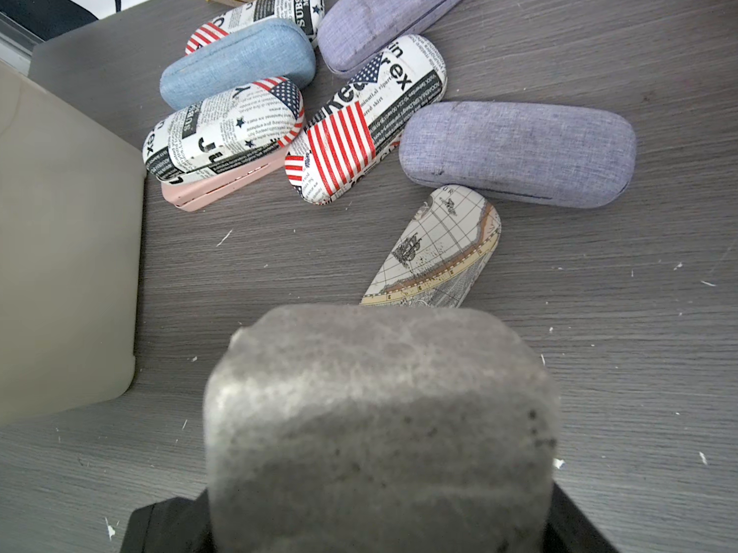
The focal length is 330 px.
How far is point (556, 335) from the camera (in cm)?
23.2
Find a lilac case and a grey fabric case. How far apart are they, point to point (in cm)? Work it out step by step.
Lilac case: pixel (398, 1), depth: about 27.5 cm
Grey fabric case: pixel (544, 154), depth: about 21.8 cm
Difference in the image plane: about 16.5 cm
Depth difference = 27.5 - 21.8 = 5.7 cm
Straight-line distance = sqrt(difference in the image plane^2 + depth difference^2) = sqrt(16.5^2 + 5.7^2) = 17.5 cm
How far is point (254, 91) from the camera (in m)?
0.27
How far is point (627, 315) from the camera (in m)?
0.22
